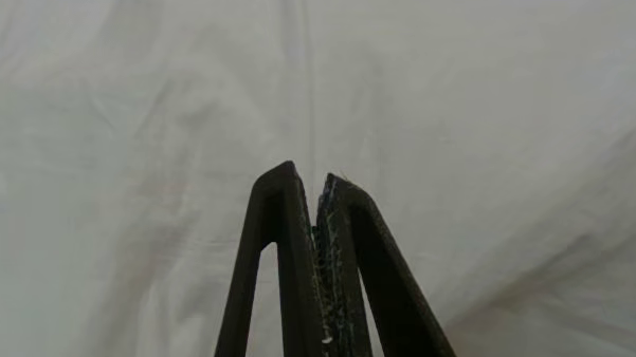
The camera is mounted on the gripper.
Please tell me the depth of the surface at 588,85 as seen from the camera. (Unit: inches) Around 13.3 inches.
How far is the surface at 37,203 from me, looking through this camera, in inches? Around 11.9 inches.
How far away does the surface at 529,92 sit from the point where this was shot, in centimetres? Around 33.4 centimetres.
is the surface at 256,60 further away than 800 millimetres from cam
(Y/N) N.
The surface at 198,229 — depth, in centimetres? Around 31.7 centimetres.
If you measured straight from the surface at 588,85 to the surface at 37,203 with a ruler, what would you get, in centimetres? Around 26.3 centimetres.
